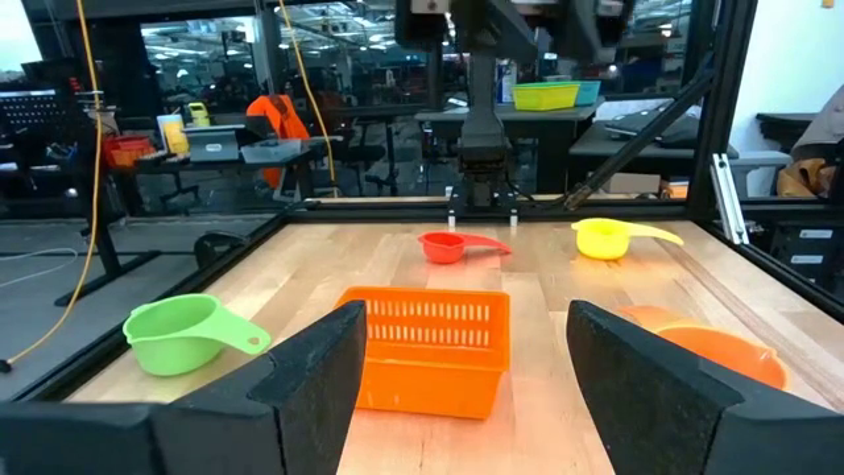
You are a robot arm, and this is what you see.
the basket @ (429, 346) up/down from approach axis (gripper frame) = down by 18 centimetres
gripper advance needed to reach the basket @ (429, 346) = 25 centimetres
